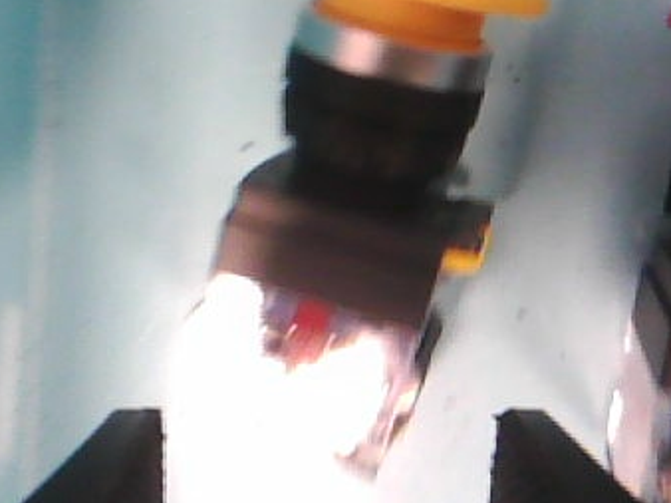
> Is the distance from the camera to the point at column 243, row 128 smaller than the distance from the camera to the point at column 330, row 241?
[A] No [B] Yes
[A] No
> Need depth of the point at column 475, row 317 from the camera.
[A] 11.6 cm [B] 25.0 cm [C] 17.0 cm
[C] 17.0 cm
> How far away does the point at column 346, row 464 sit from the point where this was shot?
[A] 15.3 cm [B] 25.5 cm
[A] 15.3 cm
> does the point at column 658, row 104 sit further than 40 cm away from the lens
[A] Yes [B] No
[B] No
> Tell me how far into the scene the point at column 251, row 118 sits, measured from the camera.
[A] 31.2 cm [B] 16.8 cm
[B] 16.8 cm
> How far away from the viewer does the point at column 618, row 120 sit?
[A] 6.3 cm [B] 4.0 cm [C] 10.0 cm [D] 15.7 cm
[D] 15.7 cm
